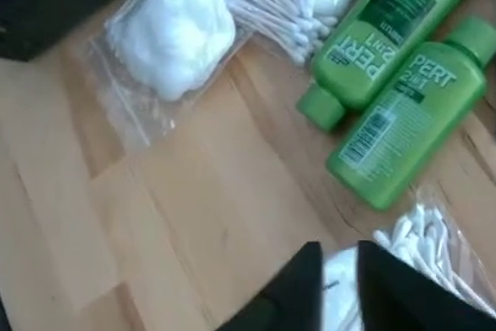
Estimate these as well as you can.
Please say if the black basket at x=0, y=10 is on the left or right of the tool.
left

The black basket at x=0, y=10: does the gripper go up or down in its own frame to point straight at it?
up

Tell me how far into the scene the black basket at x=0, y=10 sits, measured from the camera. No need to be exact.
roughly 233 mm

